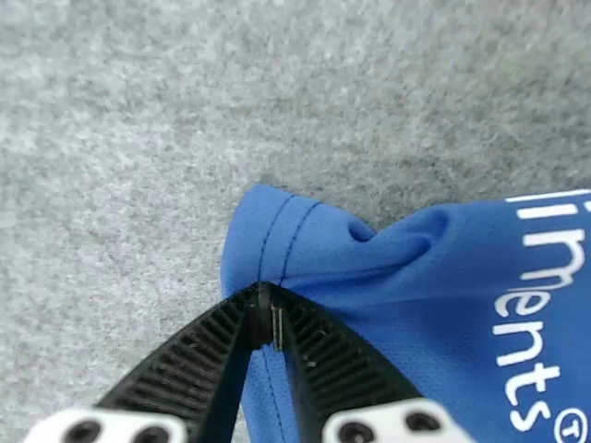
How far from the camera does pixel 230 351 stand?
0.321 ft

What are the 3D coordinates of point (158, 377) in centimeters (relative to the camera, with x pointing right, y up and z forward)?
(-2.7, -3.4, 9.0)

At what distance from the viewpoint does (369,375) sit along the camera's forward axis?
0.091 metres

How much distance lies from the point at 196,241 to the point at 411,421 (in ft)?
0.373

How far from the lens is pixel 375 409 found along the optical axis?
0.077 meters

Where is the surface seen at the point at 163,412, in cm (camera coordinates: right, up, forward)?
(-2.4, -3.8, 8.2)

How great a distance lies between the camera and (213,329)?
0.105m

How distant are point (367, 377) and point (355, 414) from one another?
16mm

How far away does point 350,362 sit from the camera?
3.71 inches

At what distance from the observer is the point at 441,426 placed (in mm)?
76

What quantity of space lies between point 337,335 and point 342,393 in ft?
0.058

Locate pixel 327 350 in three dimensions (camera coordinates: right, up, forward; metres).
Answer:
(0.010, -0.031, 0.098)

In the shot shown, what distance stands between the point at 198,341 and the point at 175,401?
0.017 m

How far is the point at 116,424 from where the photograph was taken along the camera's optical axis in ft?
0.242

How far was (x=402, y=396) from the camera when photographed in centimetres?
8.5

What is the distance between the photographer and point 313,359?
96 mm

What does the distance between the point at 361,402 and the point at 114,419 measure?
0.046 m
